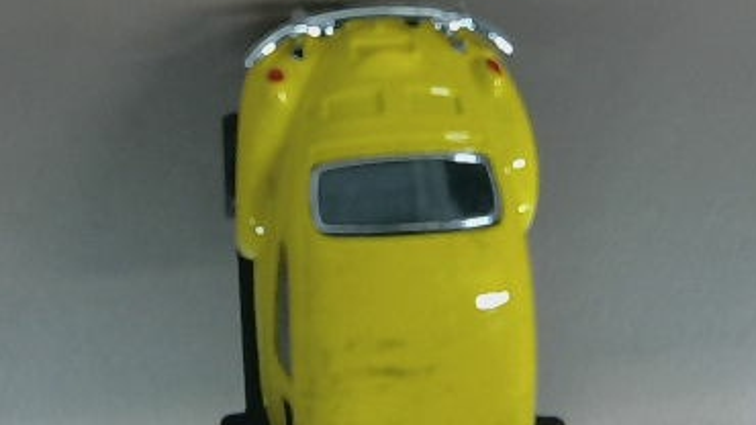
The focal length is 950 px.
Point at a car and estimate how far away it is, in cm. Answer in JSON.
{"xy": [385, 156], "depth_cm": 13.0}
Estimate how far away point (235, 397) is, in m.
0.212
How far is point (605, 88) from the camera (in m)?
0.184
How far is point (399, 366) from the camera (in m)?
0.129
